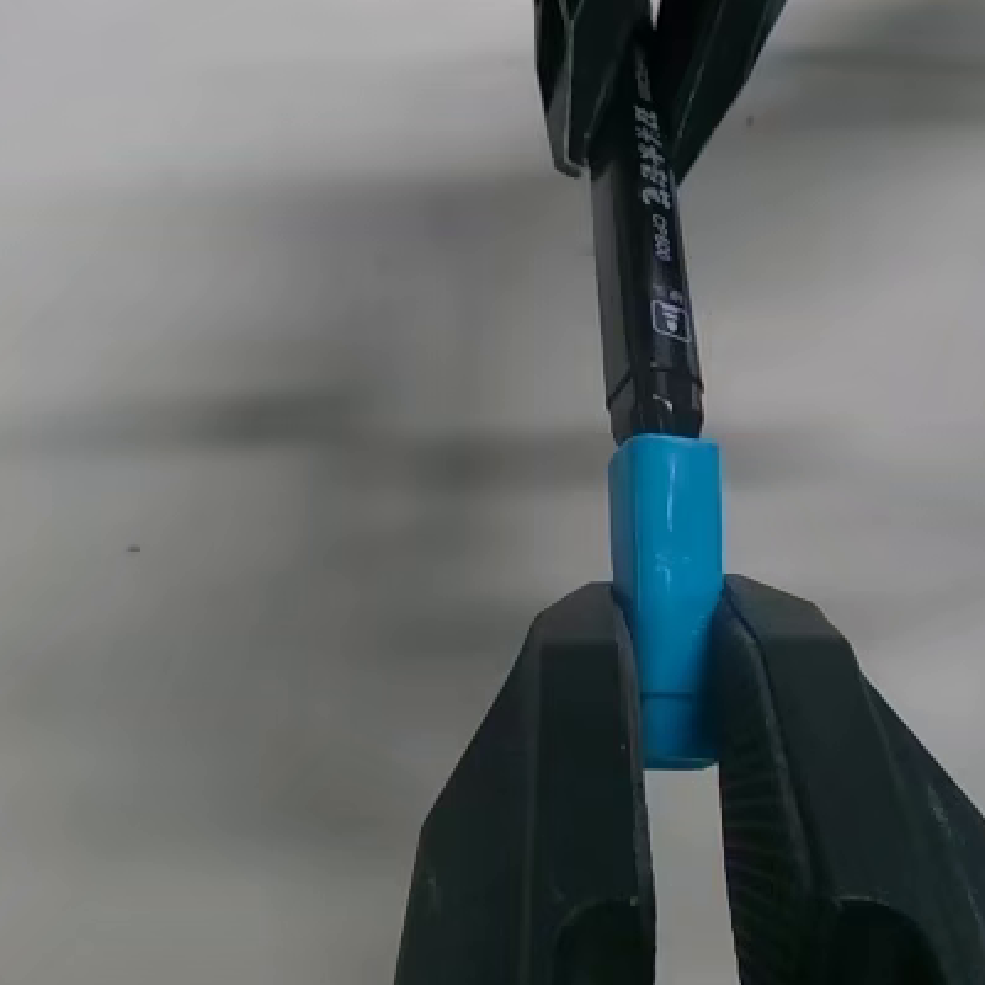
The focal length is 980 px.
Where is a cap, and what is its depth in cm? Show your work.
Location: (666, 584)
Endpoints: (667, 437), (667, 767)
Size in the image = 767 − 437 = 330 px
True size ≈ 3.3 cm
Depth = focal length × true size ÷ size in the image = 980 × 3.3 ÷ 330 = 9.8 cm
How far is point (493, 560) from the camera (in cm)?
18.5
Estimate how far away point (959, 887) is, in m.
0.062
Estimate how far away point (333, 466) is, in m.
0.199
